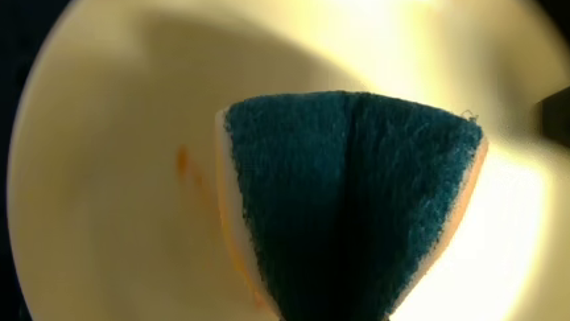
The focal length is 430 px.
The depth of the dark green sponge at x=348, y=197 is 3.0 inches.
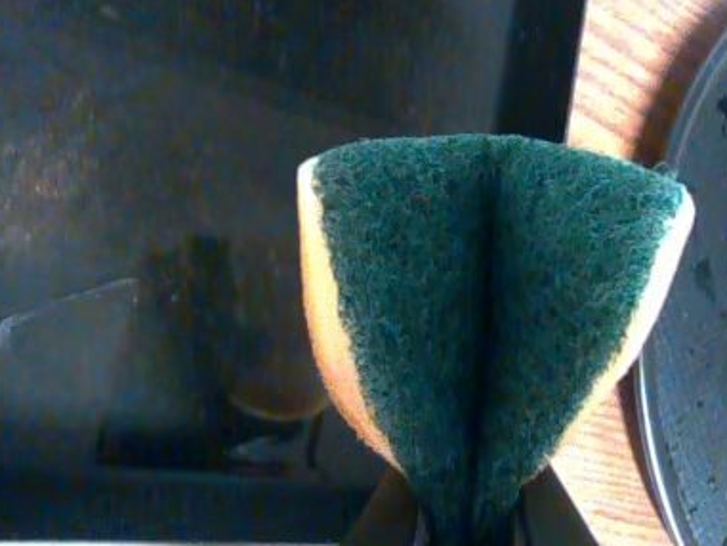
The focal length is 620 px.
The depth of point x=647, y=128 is 9.5 inches.
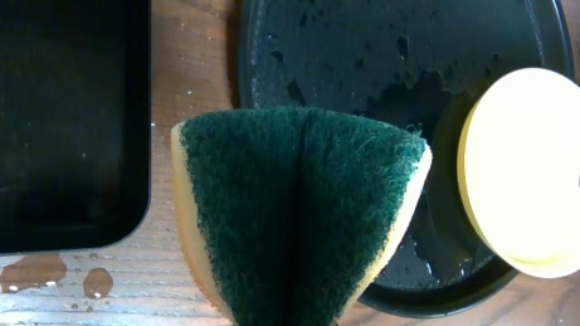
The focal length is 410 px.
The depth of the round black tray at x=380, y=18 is 12.4 inches.
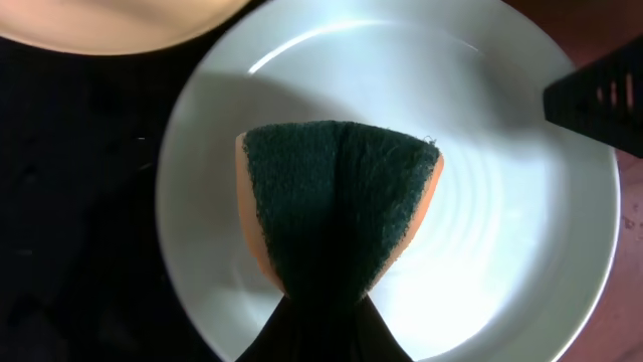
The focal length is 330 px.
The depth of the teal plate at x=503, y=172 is 6.2 inches.
